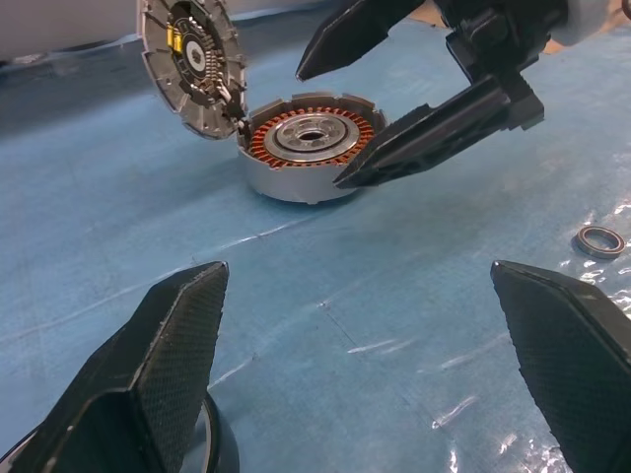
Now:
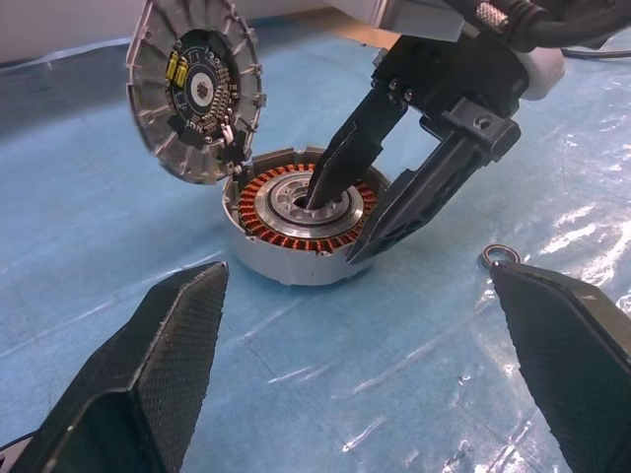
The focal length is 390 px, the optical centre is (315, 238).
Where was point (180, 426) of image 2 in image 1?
on the gripper
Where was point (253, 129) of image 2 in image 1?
moved
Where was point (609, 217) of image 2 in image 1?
out of view
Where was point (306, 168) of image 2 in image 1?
moved
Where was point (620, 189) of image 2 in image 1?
out of view
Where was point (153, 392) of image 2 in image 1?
on the gripper
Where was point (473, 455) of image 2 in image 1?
out of view
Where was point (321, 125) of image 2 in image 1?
hidden
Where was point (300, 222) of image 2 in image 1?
moved
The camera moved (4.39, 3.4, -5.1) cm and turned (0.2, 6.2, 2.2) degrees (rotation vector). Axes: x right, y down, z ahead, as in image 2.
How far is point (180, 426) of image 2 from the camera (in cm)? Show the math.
In image 1: it moves with the camera, so can't triangulate
Depth ≈ 7.2 cm
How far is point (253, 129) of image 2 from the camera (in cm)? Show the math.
In image 1: it moved, so can't triangulate
Depth ≈ 21.7 cm
